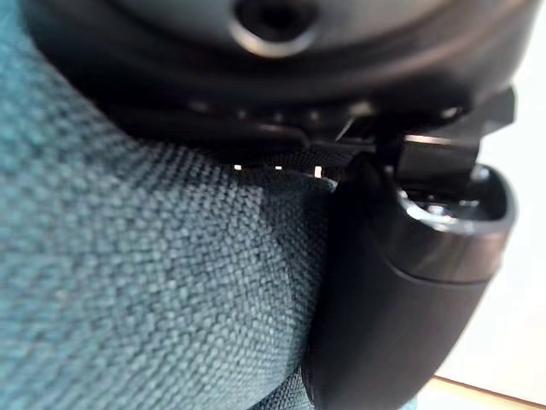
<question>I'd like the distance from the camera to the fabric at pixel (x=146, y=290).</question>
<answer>4.4 cm</answer>
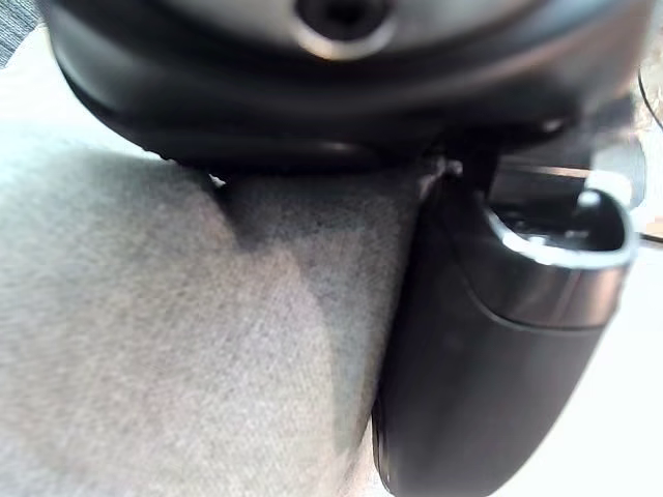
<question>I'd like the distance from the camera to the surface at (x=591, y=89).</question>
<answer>4.7 cm</answer>
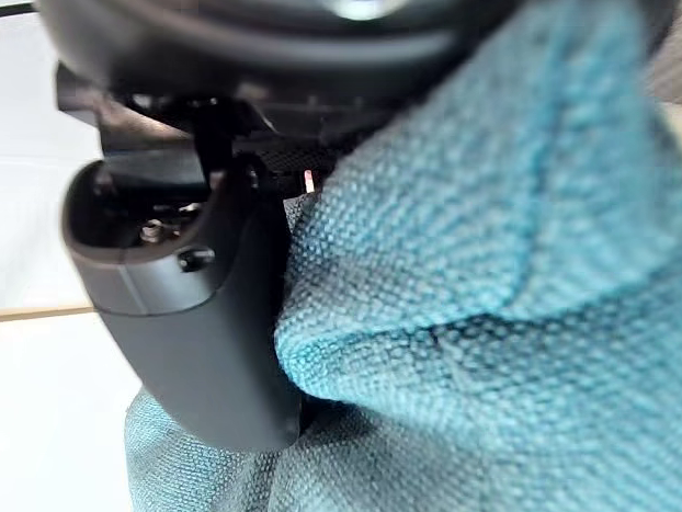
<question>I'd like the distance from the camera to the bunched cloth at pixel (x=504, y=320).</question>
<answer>4.8 cm</answer>
